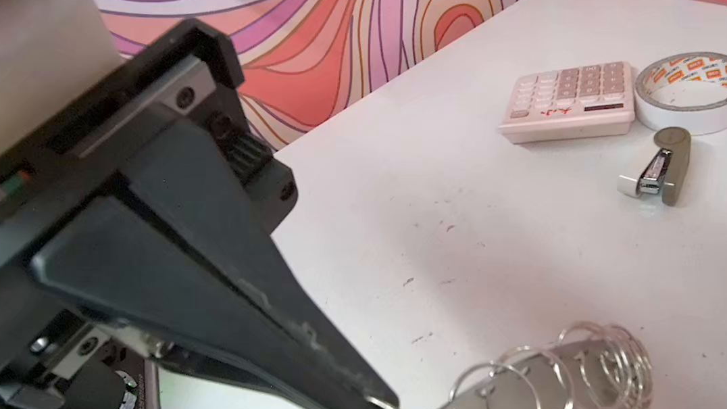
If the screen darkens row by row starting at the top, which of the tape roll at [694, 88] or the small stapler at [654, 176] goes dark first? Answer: The tape roll.
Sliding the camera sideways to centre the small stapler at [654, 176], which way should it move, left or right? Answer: Right.
